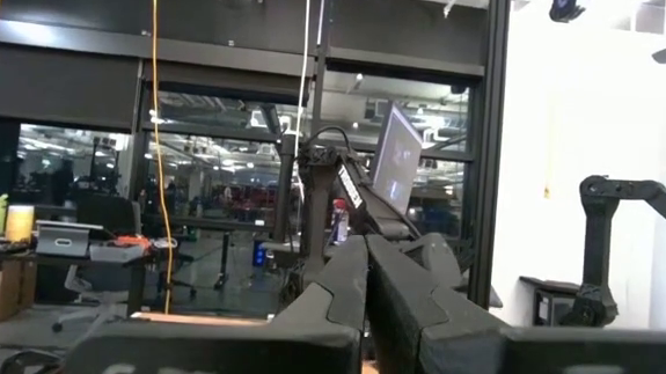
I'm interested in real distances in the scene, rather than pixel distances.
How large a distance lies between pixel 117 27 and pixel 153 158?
1139 millimetres

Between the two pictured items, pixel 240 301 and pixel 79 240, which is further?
pixel 240 301

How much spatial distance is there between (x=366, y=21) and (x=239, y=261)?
254.9cm

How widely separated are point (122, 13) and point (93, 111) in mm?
874

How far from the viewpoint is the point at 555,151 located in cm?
304.2

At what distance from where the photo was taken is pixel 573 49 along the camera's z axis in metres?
3.048

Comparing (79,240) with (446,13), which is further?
(446,13)

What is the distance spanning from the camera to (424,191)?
345.3cm

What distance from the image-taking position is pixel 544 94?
3.082m

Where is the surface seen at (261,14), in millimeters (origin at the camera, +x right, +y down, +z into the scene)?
(-630, -1511, 3260)

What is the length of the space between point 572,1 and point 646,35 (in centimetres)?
61.8

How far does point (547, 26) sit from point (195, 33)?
2.966m

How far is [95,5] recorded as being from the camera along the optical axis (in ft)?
10.221

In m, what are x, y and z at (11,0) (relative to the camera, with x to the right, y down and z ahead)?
(-2.679, -1.551, 3.051)

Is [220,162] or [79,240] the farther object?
[220,162]

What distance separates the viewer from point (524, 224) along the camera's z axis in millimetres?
3069

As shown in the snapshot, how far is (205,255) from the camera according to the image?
140.40 inches

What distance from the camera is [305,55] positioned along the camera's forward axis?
3.280m

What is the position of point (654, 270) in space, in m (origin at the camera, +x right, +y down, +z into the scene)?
(2.477, 0.642, 2.885)

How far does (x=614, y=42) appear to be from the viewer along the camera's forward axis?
2.993m

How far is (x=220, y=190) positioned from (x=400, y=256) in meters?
3.679
